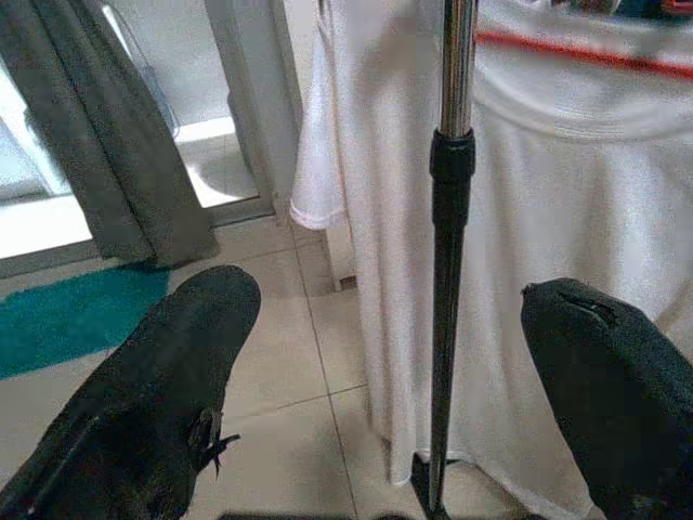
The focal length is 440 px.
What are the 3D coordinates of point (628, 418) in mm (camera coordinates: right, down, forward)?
(44, 24, 68)

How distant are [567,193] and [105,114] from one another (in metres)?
0.98

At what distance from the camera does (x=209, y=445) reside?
71 mm

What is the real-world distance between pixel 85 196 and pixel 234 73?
48.9 centimetres

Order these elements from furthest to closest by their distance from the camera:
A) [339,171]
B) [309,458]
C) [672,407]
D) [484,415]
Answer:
[309,458] → [484,415] → [339,171] → [672,407]

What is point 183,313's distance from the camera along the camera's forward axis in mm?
78

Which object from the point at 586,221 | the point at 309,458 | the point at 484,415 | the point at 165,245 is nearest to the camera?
the point at 586,221

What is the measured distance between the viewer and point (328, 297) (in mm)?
1171

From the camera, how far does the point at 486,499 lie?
79.7cm

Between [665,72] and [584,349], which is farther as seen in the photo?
[665,72]

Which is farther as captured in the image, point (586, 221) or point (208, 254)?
point (208, 254)

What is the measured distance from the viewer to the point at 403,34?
1.212 ft

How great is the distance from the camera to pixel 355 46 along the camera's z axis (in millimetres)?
401

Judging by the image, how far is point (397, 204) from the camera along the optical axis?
0.48 m

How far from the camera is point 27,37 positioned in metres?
0.87

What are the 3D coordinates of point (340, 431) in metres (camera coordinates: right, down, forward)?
(-0.015, 0.354, 0.914)

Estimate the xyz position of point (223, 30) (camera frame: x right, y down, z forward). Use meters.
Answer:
(-0.307, -0.572, 1.085)

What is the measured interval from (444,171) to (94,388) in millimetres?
313

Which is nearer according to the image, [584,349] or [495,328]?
[584,349]

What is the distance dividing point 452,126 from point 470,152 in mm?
26

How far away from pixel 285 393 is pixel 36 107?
2.693 ft

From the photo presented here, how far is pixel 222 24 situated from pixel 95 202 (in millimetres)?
537

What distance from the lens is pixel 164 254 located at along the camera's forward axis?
4.025 feet
